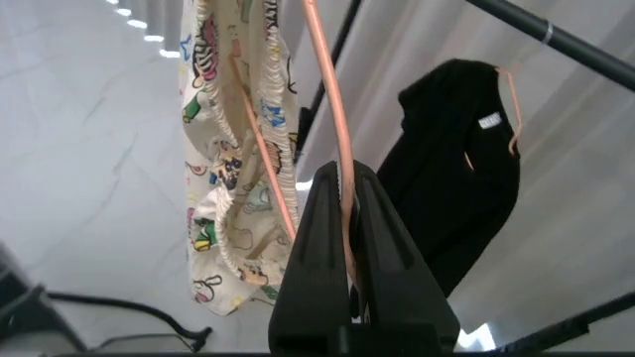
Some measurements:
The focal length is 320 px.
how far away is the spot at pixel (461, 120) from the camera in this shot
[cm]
About 60.6 cm
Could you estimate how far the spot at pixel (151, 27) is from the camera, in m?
About 2.042 m
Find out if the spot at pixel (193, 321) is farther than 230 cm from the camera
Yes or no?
No
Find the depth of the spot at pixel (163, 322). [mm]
About 1051 mm
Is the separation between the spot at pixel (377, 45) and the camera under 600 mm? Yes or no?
No
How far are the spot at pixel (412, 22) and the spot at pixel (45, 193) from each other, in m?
About 1.460 m
